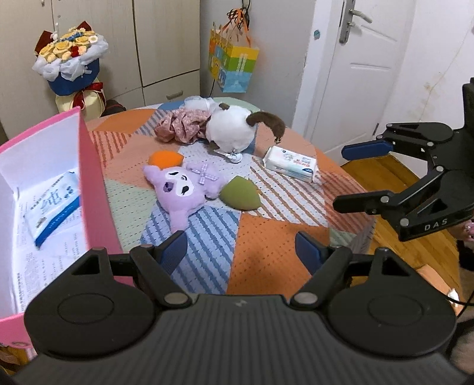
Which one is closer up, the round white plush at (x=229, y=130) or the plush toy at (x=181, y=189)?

the plush toy

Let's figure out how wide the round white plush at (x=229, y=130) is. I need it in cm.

7.2 cm

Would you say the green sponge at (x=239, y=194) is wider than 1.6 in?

yep

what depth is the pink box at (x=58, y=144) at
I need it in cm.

26.3 cm

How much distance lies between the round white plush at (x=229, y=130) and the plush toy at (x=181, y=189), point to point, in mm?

111 mm

